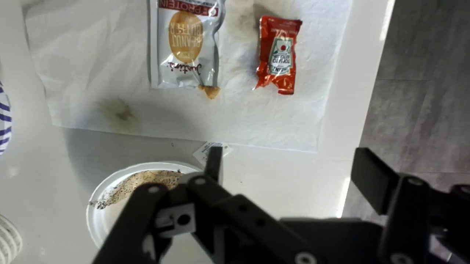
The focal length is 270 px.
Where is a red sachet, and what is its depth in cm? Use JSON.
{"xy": [279, 29], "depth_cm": 23.7}
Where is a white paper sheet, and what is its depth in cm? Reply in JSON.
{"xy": [89, 33], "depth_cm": 24.2}
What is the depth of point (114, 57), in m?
0.252
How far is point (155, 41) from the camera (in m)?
0.241
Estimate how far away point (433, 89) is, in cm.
115.3
